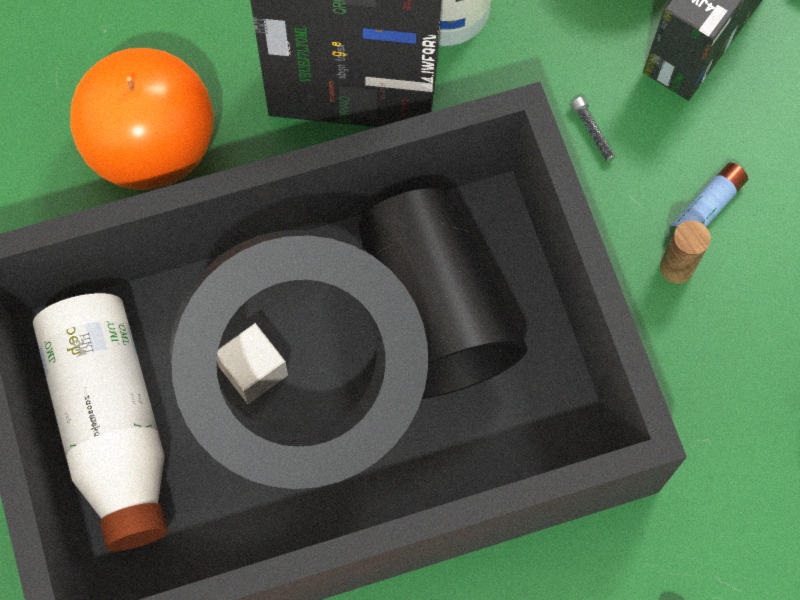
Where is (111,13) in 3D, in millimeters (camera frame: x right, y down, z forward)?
(-161, -160, 845)

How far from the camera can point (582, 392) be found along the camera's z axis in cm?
77.0

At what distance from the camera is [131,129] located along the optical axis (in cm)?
75.1

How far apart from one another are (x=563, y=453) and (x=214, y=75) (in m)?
0.282

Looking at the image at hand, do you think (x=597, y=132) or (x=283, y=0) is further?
(x=597, y=132)

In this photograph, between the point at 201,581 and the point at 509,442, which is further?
the point at 509,442

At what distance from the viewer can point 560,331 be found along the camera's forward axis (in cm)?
78.1

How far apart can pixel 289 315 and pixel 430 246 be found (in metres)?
0.096

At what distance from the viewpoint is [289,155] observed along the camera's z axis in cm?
73.4

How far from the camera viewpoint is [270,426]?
30.00 inches

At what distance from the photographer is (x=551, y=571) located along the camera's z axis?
742 millimetres

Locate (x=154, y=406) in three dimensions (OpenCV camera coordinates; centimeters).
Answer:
(-12.4, 5.4, 76.5)

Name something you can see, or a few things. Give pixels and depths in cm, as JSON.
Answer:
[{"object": "bottle", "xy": [104, 415], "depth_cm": 71.6}, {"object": "cup", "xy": [444, 288], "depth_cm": 71.8}]

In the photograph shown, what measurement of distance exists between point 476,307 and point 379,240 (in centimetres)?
6.1

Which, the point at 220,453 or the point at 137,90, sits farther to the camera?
the point at 137,90

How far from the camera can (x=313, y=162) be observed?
28.85 inches

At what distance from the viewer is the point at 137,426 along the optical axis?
28.37 inches

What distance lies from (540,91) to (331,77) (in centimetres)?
10.8
